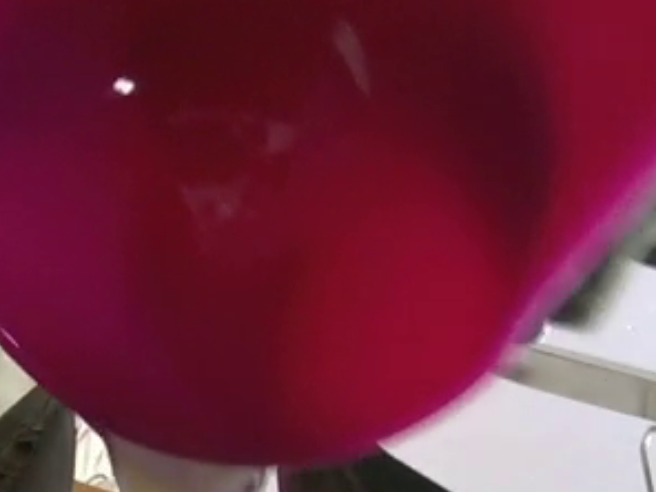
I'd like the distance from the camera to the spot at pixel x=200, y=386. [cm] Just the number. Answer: 9.0
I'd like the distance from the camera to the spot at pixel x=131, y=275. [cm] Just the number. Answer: 9.4
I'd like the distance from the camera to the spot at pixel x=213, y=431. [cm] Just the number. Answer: 8.8
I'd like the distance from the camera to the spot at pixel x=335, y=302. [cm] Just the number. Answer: 9.0
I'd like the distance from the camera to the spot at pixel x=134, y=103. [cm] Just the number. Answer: 9.5
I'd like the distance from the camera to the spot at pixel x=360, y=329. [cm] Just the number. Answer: 8.6
